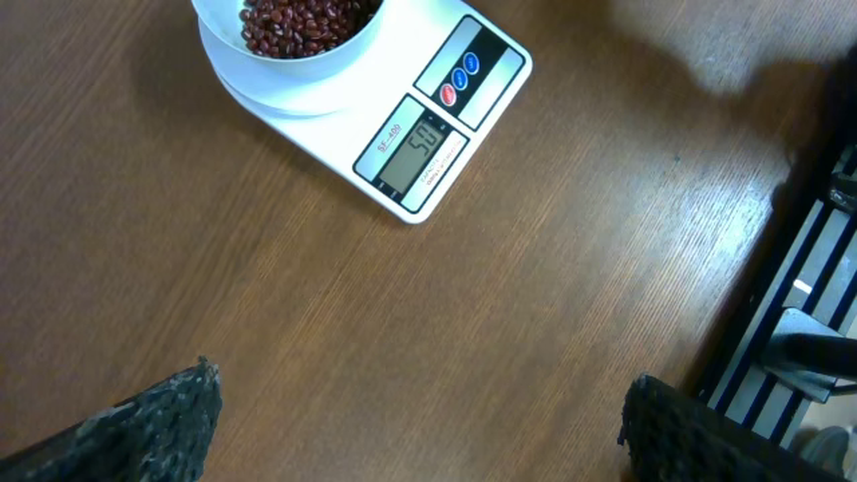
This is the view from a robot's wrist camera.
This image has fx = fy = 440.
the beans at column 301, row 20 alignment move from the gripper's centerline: left: 0.081 m, up: 0.078 m
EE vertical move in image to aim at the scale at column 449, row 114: up
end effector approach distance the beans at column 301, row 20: 0.237 m
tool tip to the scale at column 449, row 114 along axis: 0.246 m
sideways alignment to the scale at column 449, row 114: right: 0.014 m
